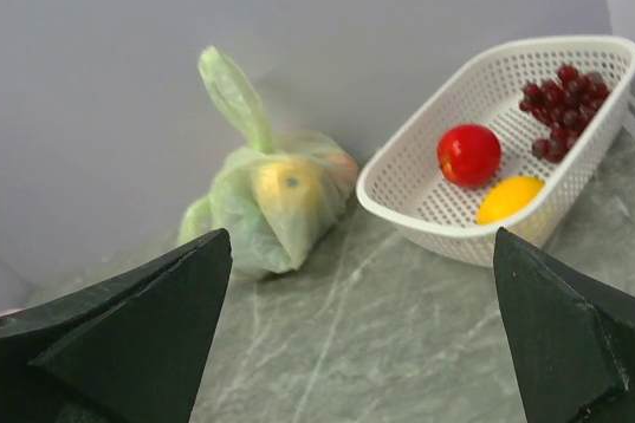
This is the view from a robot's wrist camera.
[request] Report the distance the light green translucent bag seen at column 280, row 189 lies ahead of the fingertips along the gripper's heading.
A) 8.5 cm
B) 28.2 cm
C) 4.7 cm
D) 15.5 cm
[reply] B) 28.2 cm
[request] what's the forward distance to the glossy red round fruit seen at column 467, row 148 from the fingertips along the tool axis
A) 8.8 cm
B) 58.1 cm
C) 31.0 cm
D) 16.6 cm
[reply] C) 31.0 cm
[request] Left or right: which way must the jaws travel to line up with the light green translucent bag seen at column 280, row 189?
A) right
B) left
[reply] B) left
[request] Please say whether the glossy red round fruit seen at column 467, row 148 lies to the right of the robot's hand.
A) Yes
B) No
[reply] A) Yes
